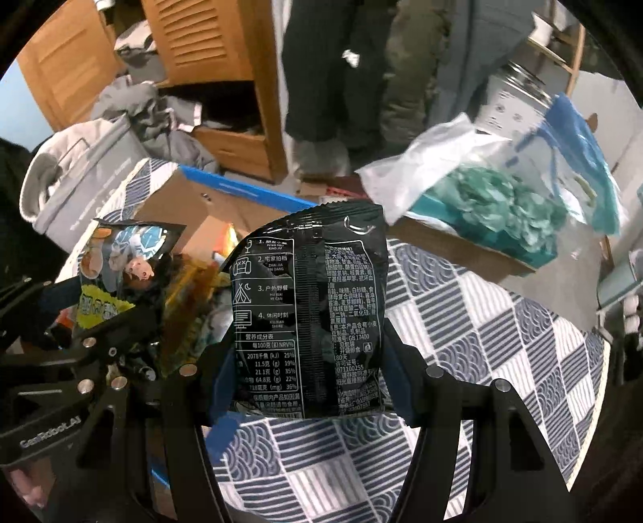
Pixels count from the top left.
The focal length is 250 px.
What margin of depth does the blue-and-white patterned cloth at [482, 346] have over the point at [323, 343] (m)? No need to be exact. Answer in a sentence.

Subtracting the depth of the point at [323, 343] from that of the blue-and-white patterned cloth at [482, 346] gives 0.17 m.

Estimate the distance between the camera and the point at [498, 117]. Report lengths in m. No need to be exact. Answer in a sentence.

Along the camera's viewing axis, the point at [498, 117] is 0.40 m out.

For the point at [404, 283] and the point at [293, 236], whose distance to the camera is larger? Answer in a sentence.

Of the point at [404, 283] and the point at [293, 236], the one with the larger depth is the point at [404, 283].

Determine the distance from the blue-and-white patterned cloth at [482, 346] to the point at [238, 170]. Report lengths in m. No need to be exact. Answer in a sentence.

Taking depth into account, the blue-and-white patterned cloth at [482, 346] and the point at [238, 170] are 0.94 m apart.

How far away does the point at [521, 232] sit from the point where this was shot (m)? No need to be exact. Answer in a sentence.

In camera coordinates, the point at [521, 232] has a depth of 0.31 m.

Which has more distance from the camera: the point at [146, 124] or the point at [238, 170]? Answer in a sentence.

Of the point at [238, 170] and the point at [146, 124], the one with the larger depth is the point at [238, 170].

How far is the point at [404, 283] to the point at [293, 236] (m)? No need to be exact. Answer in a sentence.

In the real scene, the point at [404, 283] and the point at [293, 236] are separated by 0.23 m, point to point.

